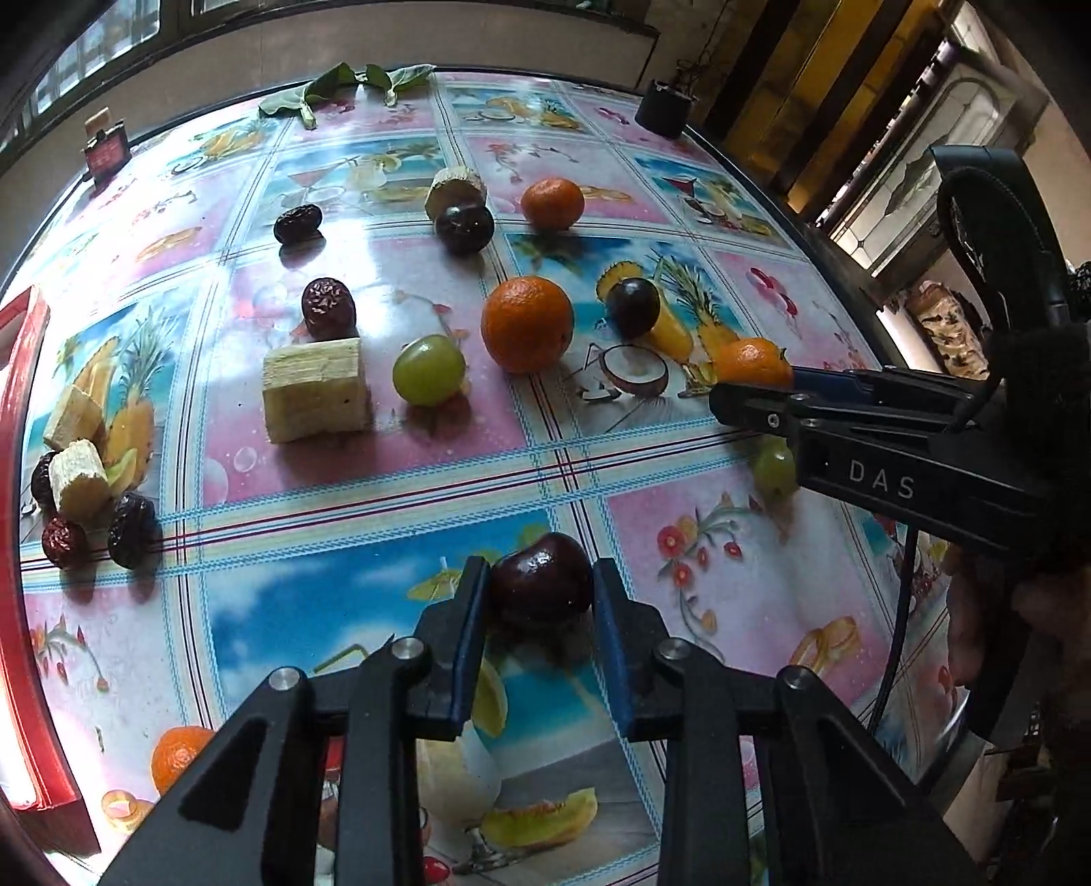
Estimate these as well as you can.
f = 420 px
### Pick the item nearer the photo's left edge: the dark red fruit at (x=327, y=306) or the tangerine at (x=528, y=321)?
the dark red fruit

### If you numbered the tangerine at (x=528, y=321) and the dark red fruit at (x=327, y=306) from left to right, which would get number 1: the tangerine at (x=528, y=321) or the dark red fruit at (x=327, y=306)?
the dark red fruit

